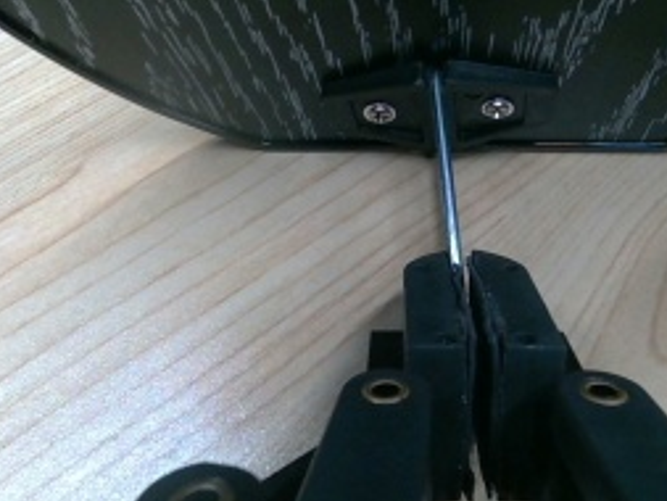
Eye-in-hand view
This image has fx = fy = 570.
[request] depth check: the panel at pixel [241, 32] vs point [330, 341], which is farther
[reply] Point [330, 341]
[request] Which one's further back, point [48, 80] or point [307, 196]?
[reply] Point [48, 80]
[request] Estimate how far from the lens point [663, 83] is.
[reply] Around 10.3 cm
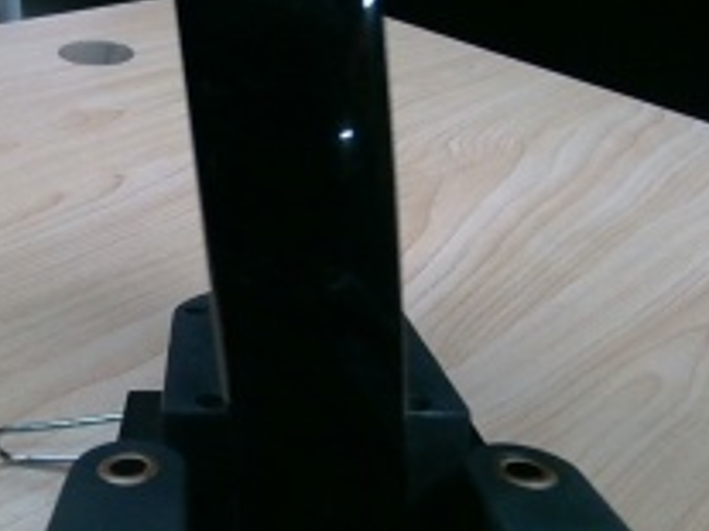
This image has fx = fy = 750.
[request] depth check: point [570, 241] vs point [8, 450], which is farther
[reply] Point [570, 241]
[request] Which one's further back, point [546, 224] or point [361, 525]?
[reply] Point [546, 224]
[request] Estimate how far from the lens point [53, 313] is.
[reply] Around 24.9 cm
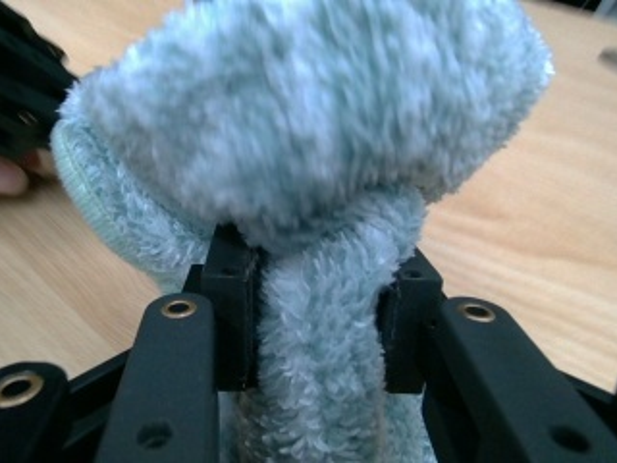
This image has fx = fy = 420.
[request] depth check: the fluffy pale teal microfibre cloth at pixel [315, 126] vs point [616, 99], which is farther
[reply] Point [616, 99]
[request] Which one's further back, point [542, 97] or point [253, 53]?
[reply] Point [542, 97]
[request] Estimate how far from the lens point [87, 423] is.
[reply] Around 6.1 cm
